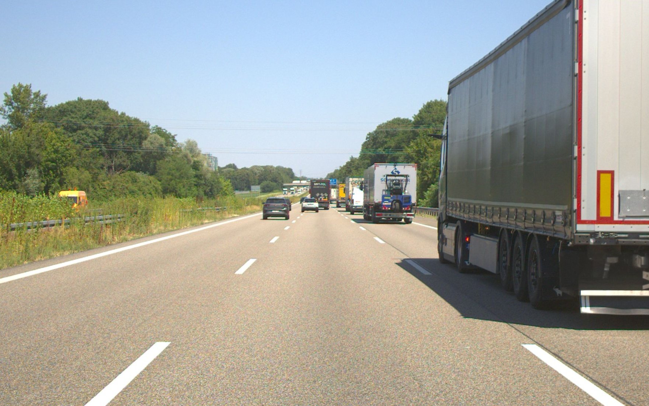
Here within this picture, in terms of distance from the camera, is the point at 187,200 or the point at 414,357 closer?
the point at 414,357

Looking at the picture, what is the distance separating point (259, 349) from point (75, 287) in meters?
9.11

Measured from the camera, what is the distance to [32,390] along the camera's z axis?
33.5 ft

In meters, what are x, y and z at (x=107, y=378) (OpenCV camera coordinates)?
(-1.85, 1.48, 10.81)

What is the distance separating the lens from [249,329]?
14.9m

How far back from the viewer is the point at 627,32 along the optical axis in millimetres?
13283

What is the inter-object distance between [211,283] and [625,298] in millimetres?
10631

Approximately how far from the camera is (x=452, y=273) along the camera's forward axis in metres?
26.2

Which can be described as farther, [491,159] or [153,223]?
[153,223]

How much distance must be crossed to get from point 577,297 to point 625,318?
2.18 metres

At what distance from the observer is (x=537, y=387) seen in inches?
414

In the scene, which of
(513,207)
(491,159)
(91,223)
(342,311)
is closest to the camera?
(342,311)

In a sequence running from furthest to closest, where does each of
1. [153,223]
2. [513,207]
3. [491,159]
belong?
[153,223] → [491,159] → [513,207]

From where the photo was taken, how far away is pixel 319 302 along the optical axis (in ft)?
61.9

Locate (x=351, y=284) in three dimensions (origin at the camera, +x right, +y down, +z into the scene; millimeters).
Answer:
(481, 1455, 22747)

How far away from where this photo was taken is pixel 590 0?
13317 millimetres

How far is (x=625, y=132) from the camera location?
13481 mm

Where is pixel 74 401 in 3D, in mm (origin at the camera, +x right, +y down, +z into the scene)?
(-1891, 1492, 9601)

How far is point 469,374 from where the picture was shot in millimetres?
11318

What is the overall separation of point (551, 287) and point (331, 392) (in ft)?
24.9

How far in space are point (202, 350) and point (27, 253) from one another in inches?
698

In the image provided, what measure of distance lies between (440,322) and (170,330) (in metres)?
3.42

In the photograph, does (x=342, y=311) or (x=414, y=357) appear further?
(x=342, y=311)
